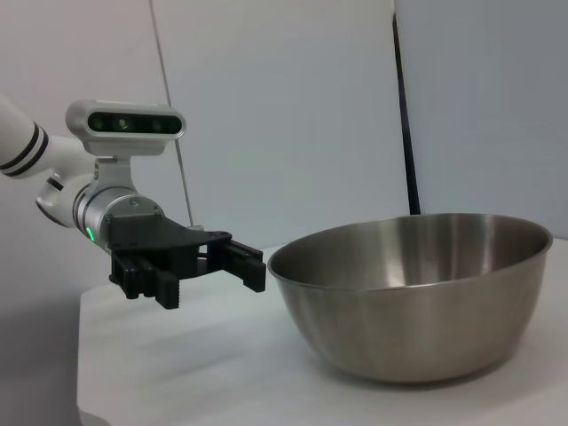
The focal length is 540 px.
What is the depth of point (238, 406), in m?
0.43
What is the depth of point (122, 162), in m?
0.48
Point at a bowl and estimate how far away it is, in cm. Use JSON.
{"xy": [409, 299], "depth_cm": 37.0}
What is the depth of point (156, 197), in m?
0.83
